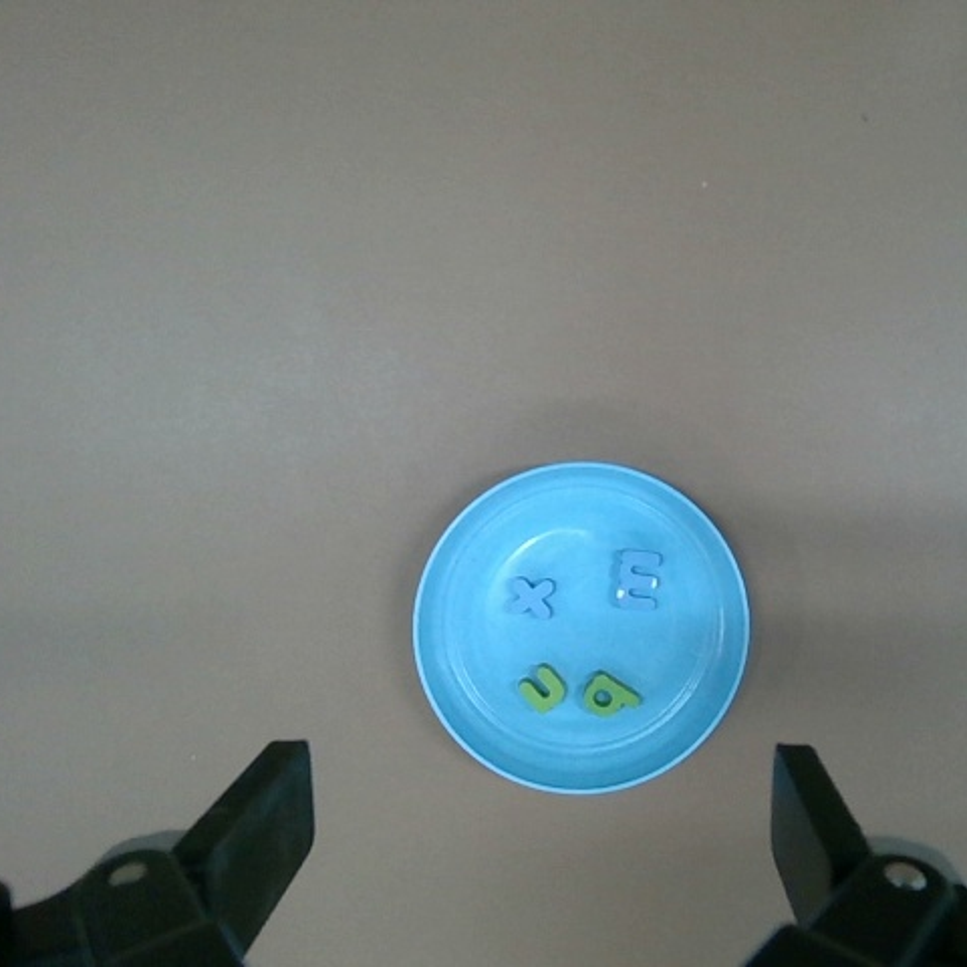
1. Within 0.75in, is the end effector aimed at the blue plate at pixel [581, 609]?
no
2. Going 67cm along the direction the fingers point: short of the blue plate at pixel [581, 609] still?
no
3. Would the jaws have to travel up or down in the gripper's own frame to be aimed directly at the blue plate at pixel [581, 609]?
down
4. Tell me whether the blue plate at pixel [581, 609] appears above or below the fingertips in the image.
above
